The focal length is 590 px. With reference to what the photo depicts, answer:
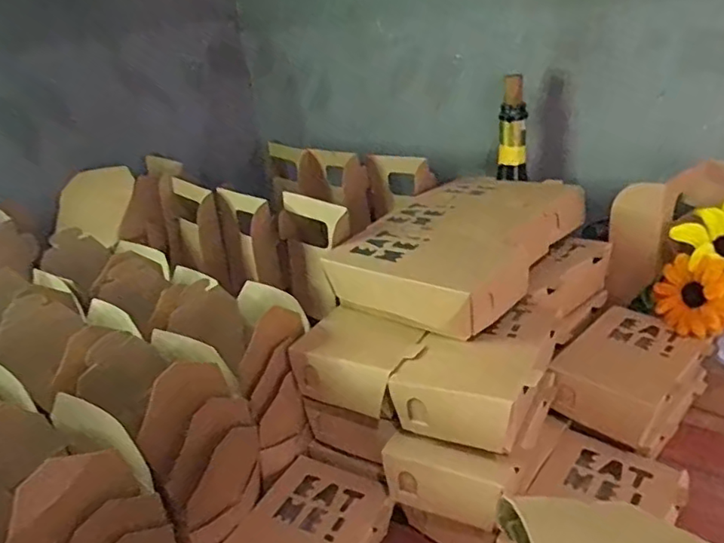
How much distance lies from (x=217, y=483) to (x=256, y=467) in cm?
5.7

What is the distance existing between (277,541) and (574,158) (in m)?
0.518

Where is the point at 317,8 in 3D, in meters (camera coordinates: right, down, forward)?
(-0.073, -0.427, 0.965)

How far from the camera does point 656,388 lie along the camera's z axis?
1.541ft

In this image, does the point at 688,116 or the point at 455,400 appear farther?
the point at 688,116

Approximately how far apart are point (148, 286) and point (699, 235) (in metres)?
0.536

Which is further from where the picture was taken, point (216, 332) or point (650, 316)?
point (650, 316)

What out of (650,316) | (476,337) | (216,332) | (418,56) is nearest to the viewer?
(476,337)

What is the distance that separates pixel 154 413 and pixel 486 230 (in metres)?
0.317

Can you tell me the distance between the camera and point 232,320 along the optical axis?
0.520 meters

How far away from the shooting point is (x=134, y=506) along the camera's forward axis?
339 millimetres

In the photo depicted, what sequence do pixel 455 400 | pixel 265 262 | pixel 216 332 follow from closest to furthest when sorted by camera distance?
1. pixel 455 400
2. pixel 216 332
3. pixel 265 262

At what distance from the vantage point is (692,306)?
1.789ft

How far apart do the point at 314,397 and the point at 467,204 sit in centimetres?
25.5

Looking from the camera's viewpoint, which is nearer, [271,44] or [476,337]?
[476,337]

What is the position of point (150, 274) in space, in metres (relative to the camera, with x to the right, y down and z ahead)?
(-0.213, 0.003, 0.598)

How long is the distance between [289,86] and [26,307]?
2.192ft

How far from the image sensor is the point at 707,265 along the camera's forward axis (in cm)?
52.1

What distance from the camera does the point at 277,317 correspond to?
46.3 cm

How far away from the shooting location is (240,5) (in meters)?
0.899

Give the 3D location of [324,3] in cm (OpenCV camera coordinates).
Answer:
(-6.0, -43.2, 95.6)

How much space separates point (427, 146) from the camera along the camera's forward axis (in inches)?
33.23

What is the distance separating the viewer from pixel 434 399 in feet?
1.334
